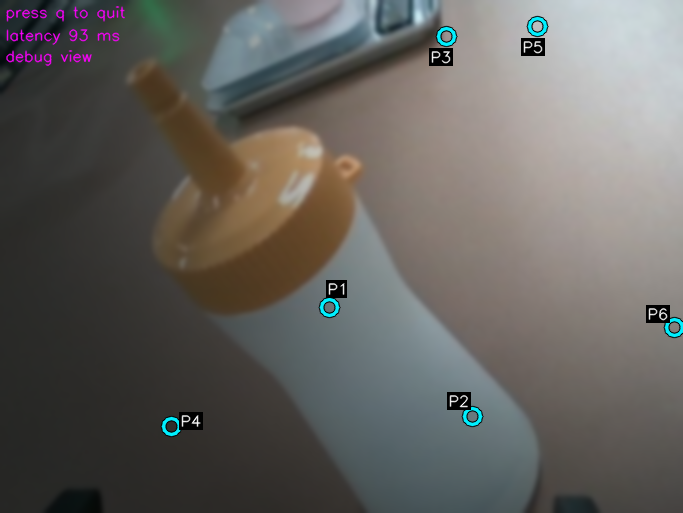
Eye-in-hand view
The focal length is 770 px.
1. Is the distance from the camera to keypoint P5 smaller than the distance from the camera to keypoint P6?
No
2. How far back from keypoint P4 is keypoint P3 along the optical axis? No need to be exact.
162 mm
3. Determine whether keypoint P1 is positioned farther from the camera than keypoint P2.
No
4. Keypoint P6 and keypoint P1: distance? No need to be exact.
165 mm
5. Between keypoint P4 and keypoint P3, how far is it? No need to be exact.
341 mm
